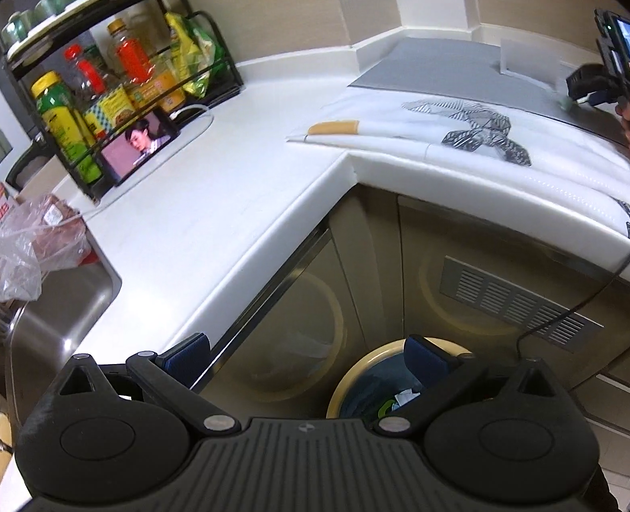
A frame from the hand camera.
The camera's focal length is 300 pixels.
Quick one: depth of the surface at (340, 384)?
45.5 cm from the camera.
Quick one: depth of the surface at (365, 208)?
36.6 cm from the camera.
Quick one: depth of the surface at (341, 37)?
39.5 cm from the camera.
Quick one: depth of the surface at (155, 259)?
26.6 cm from the camera.
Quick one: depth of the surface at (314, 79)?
48.1 cm from the camera.
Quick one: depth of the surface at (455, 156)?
22.3 cm from the camera.
